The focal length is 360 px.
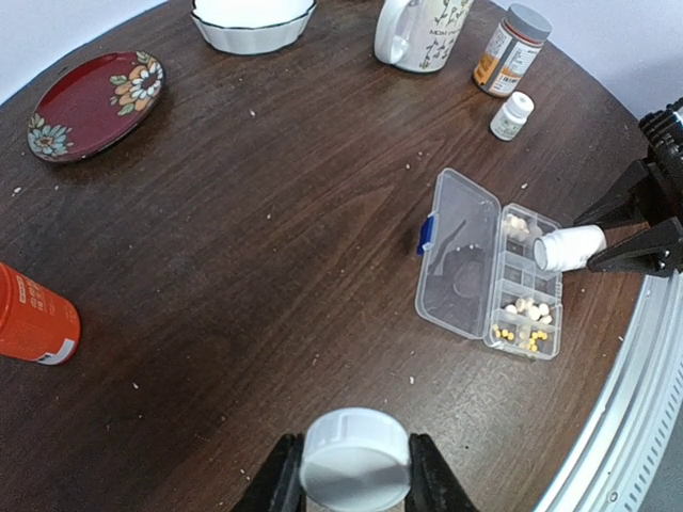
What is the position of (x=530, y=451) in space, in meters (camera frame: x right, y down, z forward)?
(0.142, 0.147, 0.235)

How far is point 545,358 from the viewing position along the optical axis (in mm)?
254

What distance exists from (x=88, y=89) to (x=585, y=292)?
55.2cm

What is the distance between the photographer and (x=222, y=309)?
0.789ft

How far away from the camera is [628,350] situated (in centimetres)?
28.1

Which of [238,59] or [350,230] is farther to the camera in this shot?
[238,59]

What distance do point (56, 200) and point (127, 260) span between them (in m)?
0.110

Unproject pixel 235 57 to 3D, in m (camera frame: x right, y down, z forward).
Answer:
(-0.126, -0.229, 0.333)

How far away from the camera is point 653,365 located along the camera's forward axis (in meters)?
0.280

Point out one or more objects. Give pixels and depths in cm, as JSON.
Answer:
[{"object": "white cap", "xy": [354, 456], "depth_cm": 7.6}]

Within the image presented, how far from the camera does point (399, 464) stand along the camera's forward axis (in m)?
0.076

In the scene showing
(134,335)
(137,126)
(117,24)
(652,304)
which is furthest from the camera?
(117,24)

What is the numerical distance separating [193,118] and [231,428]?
0.876ft

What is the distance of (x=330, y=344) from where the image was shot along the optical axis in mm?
245

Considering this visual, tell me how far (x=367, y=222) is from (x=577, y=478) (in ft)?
0.944

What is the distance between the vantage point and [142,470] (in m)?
0.190

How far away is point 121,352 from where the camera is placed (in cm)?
21.6

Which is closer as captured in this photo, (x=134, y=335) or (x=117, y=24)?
(x=134, y=335)
